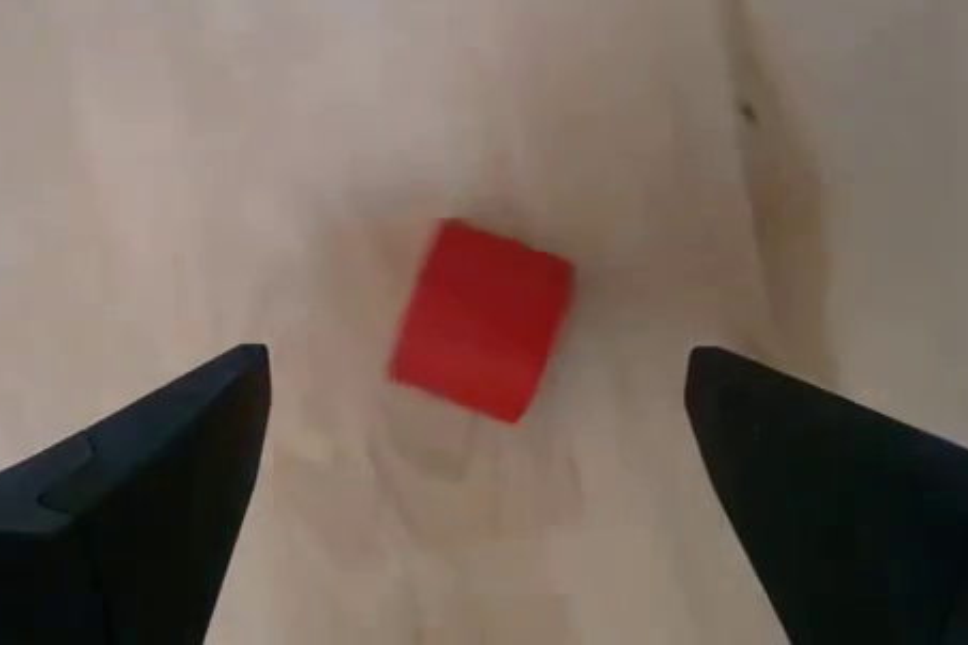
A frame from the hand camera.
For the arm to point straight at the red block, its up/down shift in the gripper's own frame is 0.3 cm up.
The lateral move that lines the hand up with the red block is 0.5 cm to the right.
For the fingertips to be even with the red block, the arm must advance 3.4 cm.
